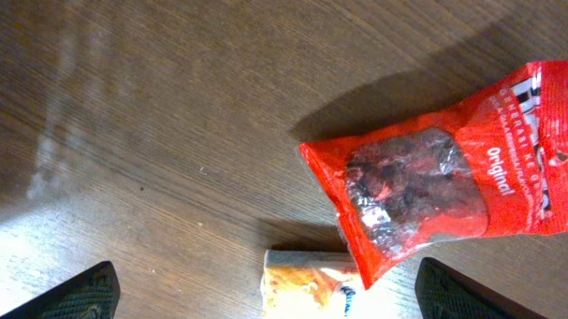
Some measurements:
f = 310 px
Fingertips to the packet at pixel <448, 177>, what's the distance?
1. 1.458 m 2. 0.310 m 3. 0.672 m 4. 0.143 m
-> 4. 0.143 m
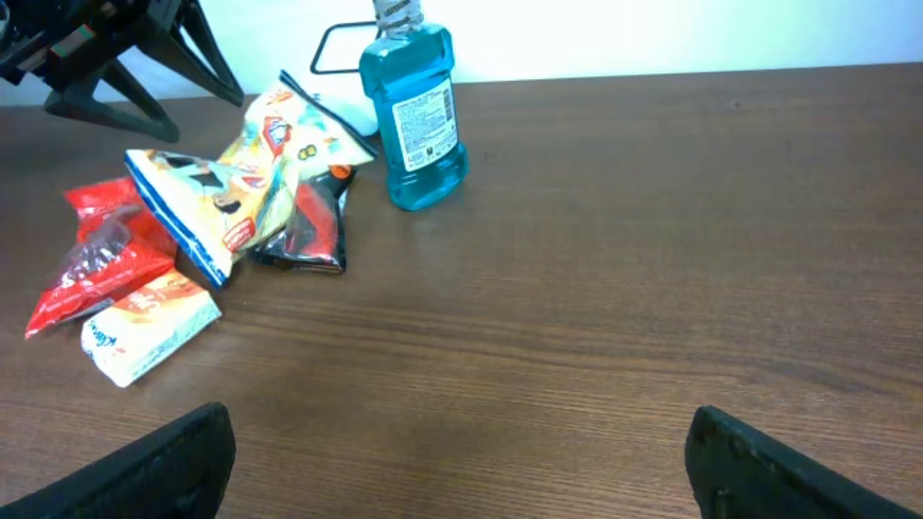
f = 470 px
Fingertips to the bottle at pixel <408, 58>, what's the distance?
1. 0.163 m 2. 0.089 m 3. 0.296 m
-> 3. 0.296 m
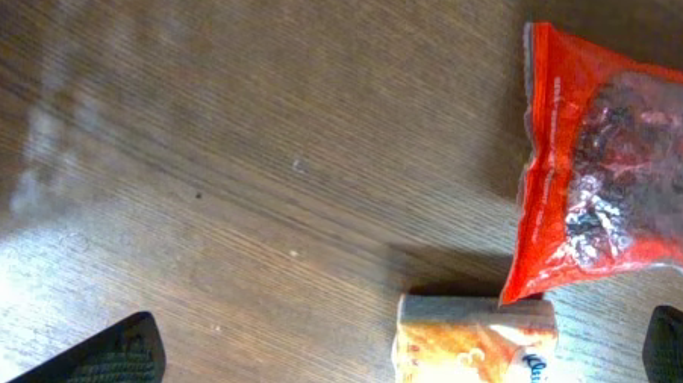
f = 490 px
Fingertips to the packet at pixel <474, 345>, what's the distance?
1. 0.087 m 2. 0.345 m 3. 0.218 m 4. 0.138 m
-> 4. 0.138 m
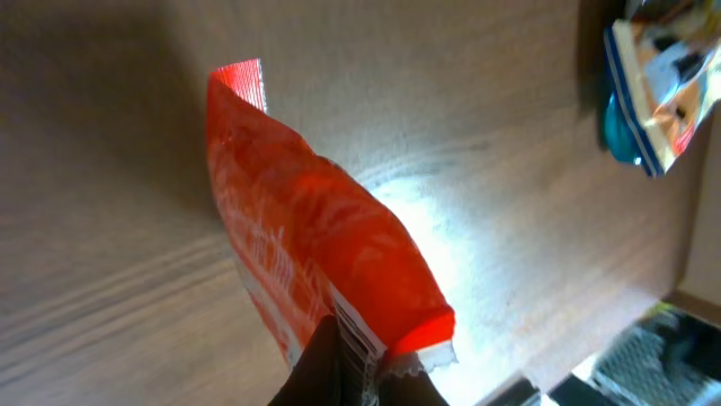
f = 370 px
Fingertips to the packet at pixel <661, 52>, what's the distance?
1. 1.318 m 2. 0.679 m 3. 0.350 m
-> 3. 0.350 m
